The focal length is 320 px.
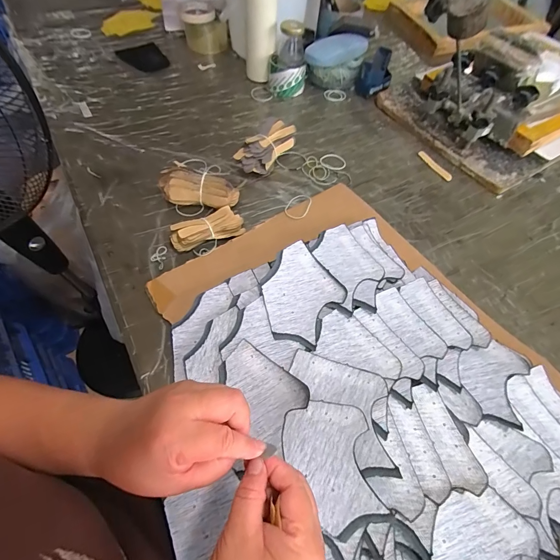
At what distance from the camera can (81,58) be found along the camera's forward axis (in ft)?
2.52

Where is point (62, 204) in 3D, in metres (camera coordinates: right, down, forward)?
(-0.451, -0.156, 0.672)

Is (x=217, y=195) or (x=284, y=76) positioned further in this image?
(x=284, y=76)

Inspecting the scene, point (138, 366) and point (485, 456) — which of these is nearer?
point (485, 456)

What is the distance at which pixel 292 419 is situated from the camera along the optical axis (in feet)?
1.11

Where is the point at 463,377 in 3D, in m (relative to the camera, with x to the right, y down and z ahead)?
(0.210, 0.112, 0.371)

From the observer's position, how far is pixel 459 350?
0.38 metres

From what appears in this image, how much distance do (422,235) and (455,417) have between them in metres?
0.28

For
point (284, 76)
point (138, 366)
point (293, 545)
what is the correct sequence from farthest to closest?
point (284, 76) > point (138, 366) > point (293, 545)

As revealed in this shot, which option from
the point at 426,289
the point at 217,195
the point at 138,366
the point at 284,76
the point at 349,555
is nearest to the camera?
the point at 349,555

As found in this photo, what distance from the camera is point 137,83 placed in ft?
2.34

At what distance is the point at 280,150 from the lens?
0.59 metres

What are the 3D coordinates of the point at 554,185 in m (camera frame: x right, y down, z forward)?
(0.502, -0.172, 0.591)

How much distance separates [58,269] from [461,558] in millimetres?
841

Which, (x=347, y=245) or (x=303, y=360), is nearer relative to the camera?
(x=303, y=360)

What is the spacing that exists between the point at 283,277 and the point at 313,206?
6.67 inches

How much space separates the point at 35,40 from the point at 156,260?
767 millimetres

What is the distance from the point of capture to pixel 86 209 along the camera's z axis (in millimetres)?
515

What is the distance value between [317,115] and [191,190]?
360 millimetres

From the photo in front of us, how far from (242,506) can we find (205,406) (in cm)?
7.1

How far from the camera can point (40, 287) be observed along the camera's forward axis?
0.88 meters

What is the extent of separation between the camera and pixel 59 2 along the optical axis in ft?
3.74

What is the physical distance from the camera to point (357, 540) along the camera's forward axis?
0.29 meters
